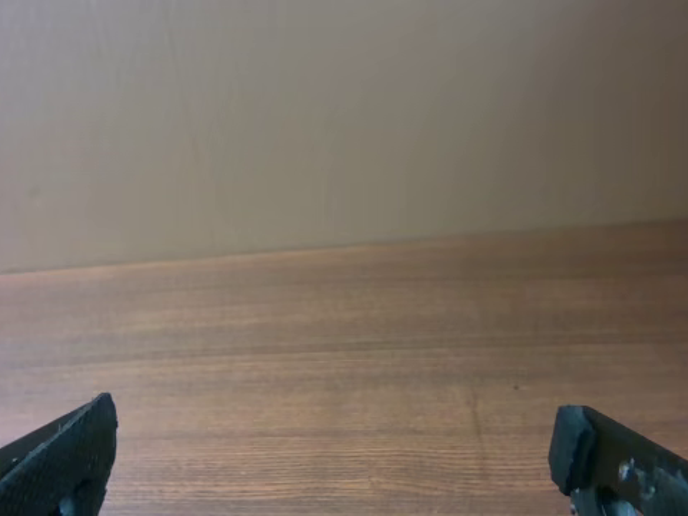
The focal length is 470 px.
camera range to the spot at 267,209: 62.0 cm.
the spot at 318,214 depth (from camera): 62.0 cm.
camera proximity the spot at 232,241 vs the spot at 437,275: The spot at 437,275.
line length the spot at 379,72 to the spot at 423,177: 13.9 cm.
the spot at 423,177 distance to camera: 59.1 cm.
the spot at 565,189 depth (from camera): 59.2 cm.
